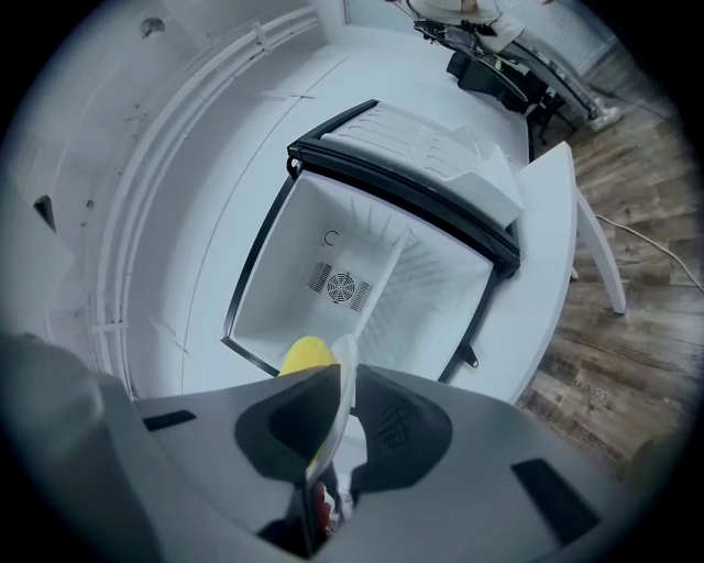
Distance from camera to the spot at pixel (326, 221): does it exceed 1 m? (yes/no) No
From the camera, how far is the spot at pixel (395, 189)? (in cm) 23.8 cm
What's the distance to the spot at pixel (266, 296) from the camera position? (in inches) 14.4 in
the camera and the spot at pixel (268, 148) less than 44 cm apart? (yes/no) No
